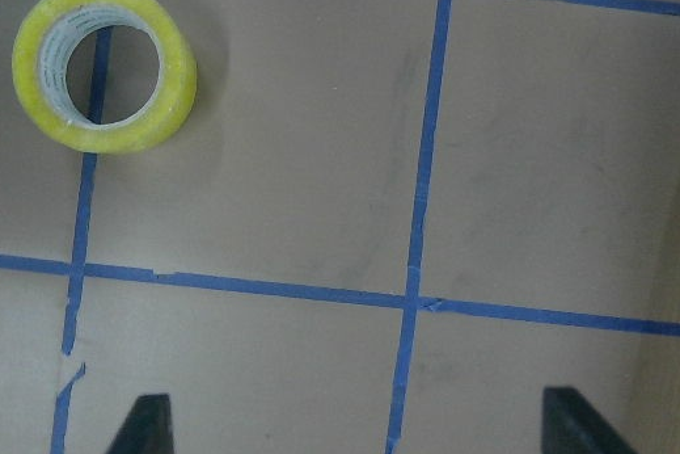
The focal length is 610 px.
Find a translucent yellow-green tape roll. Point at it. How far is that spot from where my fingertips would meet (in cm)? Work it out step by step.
Where the fingertips would meet: pixel (353, 405), depth ~ 16.0 cm
Translucent yellow-green tape roll: pixel (83, 7), depth ~ 38.7 cm
Forward = object depth - fingertip depth = 38.7 - 16.0 = 22.7 cm
Right of the fingertips ~ -15.5 cm
Down from the fingertips ~ -17.1 cm
Total distance = sqrt(forward**2 + right**2 + down**2) = sqrt(22.7**2 + (-15.5)**2 + (-17.1)**2) = 32.4 cm
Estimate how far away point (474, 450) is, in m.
0.450
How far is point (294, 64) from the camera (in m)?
0.439
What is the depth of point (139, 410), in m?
0.137
